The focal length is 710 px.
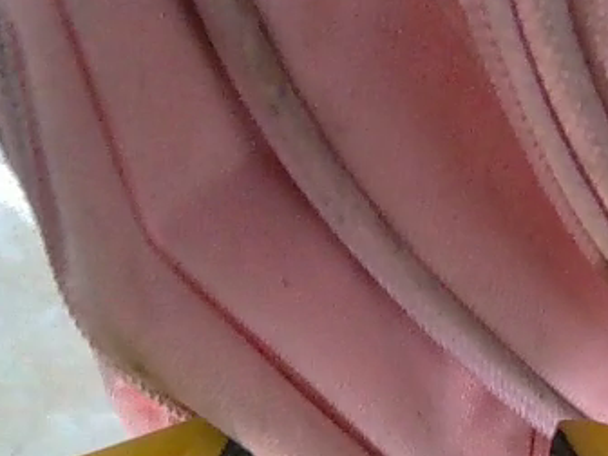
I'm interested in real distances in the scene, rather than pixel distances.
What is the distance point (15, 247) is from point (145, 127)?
0.08 metres

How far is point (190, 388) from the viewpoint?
91 mm

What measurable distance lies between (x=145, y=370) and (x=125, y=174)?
0.97 inches

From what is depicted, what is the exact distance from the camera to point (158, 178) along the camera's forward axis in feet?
0.31

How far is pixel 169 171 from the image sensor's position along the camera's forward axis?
0.10m

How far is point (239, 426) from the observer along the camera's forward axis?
0.09 m

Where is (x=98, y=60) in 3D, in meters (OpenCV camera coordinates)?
(-0.026, -0.021, 0.093)

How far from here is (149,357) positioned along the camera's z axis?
0.300ft

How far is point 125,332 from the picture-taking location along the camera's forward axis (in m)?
0.09

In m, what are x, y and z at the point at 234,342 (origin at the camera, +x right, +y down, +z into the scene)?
(-0.009, 0.015, 0.096)

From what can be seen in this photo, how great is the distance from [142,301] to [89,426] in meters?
0.11

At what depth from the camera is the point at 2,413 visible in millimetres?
179

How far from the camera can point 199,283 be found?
0.10 metres

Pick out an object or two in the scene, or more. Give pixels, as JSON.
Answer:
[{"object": "large pink fabric student bag", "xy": [554, 114]}]
